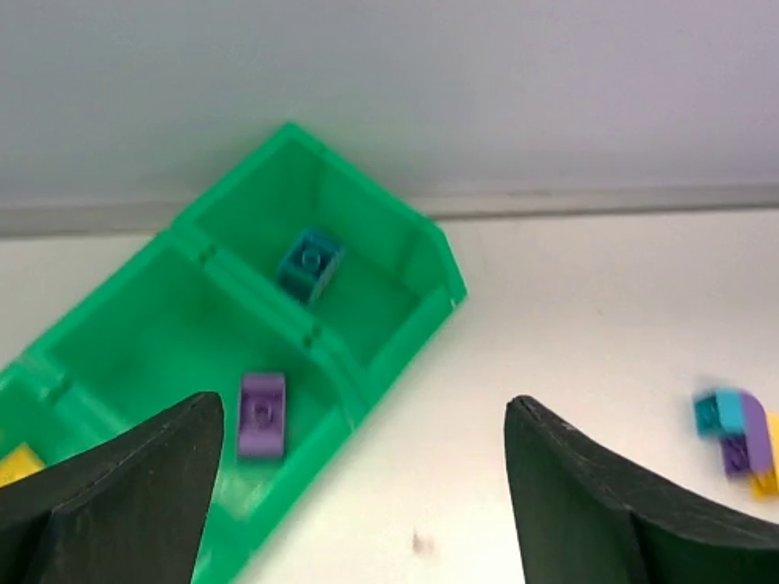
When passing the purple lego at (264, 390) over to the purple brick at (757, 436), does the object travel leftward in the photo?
no
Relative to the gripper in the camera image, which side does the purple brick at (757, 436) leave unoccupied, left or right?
left
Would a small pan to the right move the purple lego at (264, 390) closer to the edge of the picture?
yes
